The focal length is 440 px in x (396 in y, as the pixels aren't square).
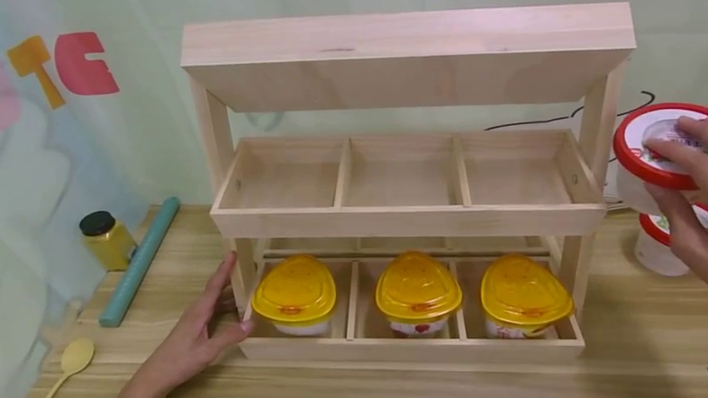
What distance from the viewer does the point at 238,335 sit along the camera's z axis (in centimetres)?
52.3

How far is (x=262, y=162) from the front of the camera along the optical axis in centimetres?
54.2

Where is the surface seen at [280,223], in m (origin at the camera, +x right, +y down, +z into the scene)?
(-0.075, 0.027, 0.455)

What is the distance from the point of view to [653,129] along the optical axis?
38.6 centimetres

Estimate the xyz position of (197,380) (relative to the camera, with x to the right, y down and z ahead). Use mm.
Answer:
(-180, 232, 536)

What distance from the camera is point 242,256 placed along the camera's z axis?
555 millimetres

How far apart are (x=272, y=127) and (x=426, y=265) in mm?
310

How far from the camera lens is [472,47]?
1.205 feet

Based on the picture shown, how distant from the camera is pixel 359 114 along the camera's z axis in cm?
63.8

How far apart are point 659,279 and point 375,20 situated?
0.554 metres

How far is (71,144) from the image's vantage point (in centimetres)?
58.8

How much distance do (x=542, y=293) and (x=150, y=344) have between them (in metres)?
0.488

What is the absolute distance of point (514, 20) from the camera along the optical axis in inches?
14.37

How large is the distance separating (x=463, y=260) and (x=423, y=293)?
4.61 inches

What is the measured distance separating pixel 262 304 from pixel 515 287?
0.281 metres

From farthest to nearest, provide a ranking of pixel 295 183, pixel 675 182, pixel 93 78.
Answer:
pixel 93 78
pixel 295 183
pixel 675 182

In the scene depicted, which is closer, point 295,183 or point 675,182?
point 675,182

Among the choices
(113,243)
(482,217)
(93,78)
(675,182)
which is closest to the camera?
(675,182)

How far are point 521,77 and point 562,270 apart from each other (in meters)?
0.284

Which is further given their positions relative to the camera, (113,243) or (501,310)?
(113,243)

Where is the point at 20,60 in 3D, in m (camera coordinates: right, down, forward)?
(-0.379, -0.175, 0.492)

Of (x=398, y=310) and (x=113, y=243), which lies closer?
(x=398, y=310)

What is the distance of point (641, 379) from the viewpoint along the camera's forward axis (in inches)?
19.67
